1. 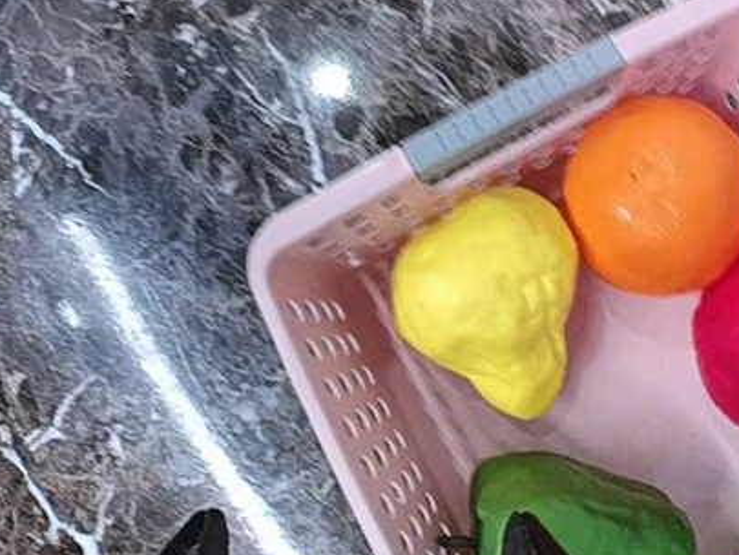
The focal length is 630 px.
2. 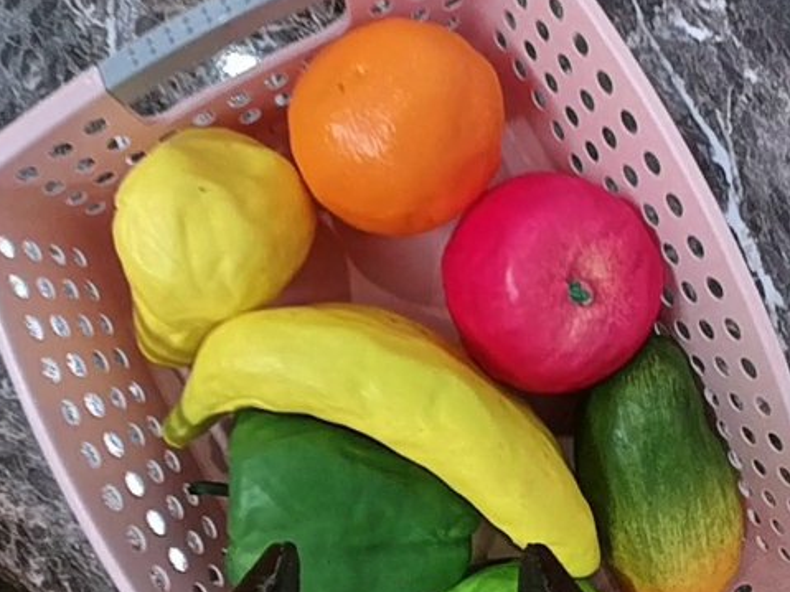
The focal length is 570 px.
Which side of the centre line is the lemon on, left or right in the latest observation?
left
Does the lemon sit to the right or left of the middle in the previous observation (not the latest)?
right
